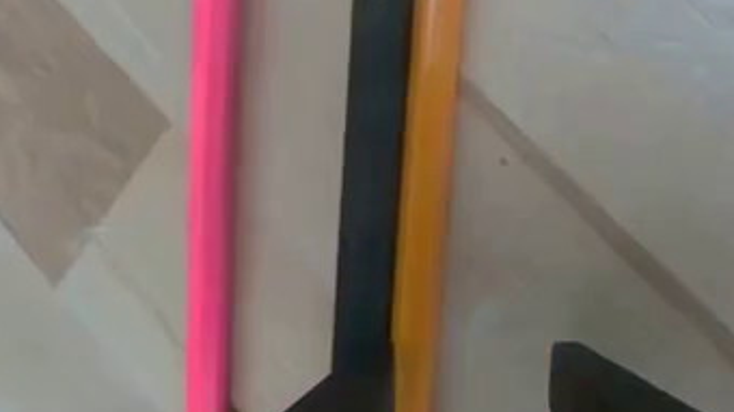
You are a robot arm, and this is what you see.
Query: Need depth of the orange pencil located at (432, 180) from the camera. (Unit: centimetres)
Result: It's about 11.5 cm away.
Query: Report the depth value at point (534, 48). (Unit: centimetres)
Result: Approximately 11.1 cm.
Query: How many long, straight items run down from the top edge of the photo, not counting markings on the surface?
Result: Three items
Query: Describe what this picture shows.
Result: A pink stick, a flat black strip and an orange pencil-like stick run from top to bottom over a pale surface, with dark gripper tips at the bottom edge.
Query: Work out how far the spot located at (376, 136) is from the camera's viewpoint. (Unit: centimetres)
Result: Roughly 11.7 cm from the viewpoint.
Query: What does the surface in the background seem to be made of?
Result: It looks like smooth, pale tile with darker patches and lines.
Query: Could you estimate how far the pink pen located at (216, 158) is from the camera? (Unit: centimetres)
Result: The depth is 13.2 cm.
